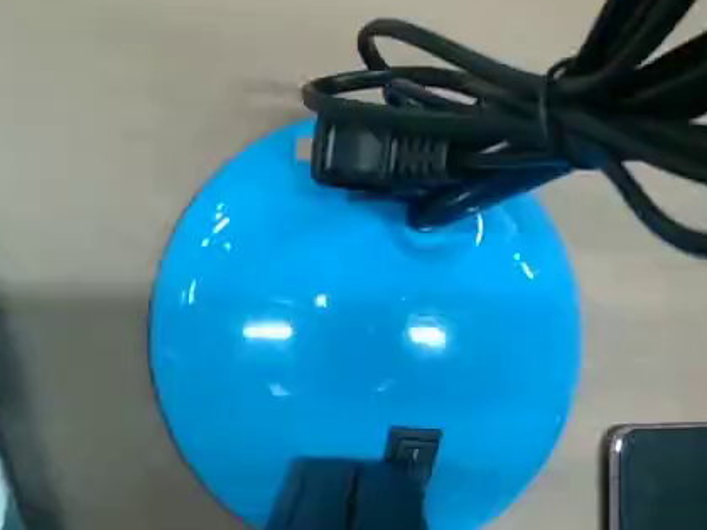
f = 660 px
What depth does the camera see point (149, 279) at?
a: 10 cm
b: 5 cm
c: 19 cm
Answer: c
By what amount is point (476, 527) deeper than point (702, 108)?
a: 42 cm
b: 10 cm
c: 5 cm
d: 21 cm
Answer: b
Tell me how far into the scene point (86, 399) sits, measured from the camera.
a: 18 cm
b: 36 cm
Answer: a
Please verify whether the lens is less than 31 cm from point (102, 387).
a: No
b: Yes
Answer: b
